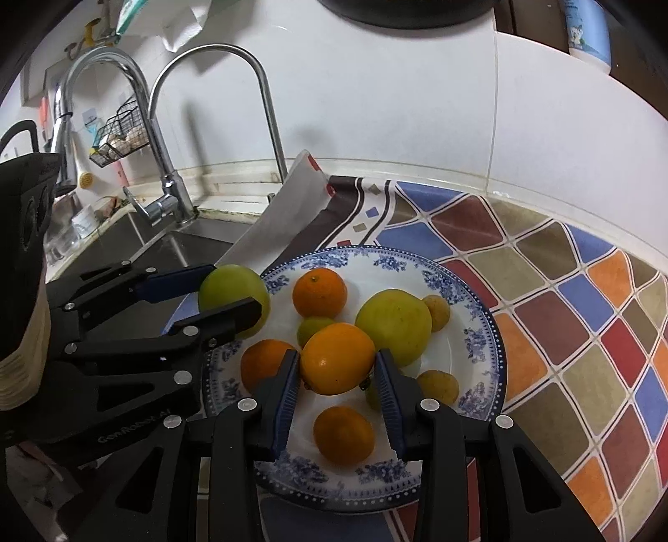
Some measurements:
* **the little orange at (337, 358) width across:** 4 cm
